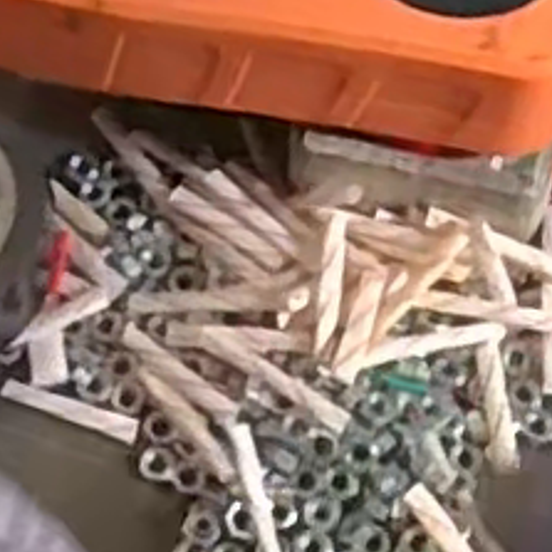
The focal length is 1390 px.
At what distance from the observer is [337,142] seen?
0.899 ft

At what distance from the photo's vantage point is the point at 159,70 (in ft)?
0.849

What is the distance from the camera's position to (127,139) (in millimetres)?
303

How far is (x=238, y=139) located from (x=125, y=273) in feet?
0.128

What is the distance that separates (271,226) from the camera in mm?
285

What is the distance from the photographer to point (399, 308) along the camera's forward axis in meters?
0.277

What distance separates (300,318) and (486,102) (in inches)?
2.28

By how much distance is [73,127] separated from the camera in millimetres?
310

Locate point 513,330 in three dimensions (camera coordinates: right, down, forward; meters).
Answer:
(0.048, 0.011, 0.284)

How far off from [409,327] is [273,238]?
0.108ft

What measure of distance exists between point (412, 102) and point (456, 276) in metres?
0.041

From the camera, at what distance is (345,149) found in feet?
0.899

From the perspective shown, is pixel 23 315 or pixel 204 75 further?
pixel 23 315

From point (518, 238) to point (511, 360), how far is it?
0.025 meters

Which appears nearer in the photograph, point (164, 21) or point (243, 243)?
point (164, 21)

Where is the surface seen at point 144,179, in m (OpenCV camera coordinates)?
(-0.028, -0.021, 0.297)

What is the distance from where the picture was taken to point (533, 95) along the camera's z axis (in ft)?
0.807

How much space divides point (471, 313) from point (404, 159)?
3.4 cm

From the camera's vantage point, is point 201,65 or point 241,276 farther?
point 241,276

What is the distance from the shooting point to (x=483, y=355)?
0.920 feet

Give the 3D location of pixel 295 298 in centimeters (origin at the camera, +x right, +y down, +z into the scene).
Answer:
(0.4, 0.4, 27.6)
